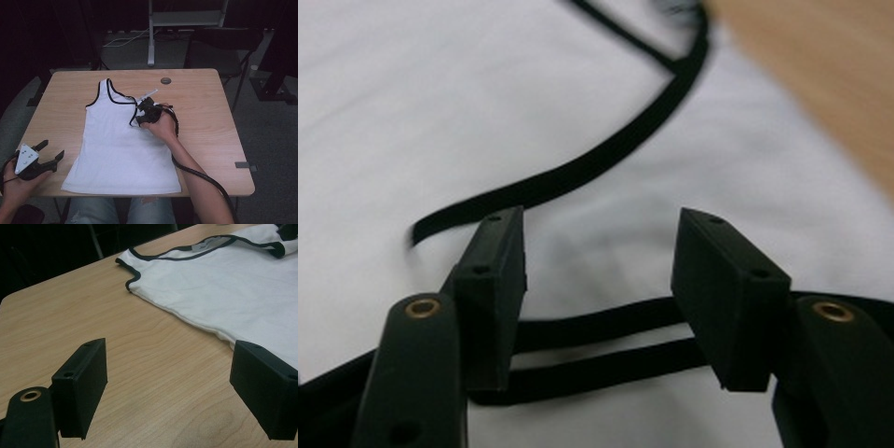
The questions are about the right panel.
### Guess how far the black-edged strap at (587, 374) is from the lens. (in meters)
0.115 meters

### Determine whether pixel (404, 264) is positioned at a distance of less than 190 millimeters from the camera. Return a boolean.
true

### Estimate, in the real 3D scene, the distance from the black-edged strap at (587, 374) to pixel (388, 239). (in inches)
3.0 inches

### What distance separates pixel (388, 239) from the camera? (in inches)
4.9 inches

